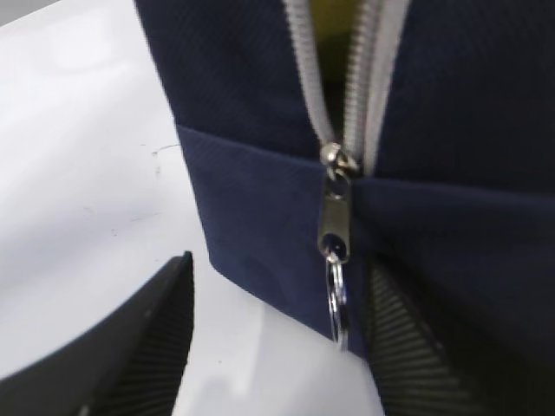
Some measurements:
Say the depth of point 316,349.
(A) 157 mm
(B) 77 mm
(A) 157 mm
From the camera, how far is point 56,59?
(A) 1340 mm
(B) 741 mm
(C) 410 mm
(C) 410 mm
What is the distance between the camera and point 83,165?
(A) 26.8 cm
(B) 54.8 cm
(A) 26.8 cm
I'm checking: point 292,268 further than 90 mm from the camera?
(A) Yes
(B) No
(A) Yes
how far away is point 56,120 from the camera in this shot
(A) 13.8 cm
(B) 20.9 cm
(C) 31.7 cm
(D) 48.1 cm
(C) 31.7 cm
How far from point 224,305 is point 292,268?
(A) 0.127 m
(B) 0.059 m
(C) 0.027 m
(B) 0.059 m
